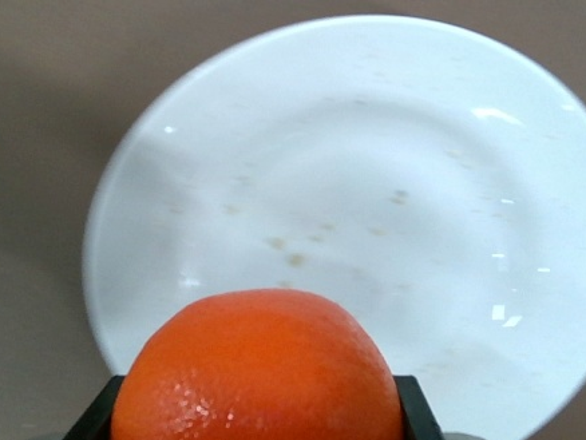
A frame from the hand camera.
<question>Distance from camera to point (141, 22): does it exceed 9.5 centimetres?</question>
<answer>Yes</answer>
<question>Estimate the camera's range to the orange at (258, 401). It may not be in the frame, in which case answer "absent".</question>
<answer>11.8 centimetres</answer>
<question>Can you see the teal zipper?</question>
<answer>No</answer>
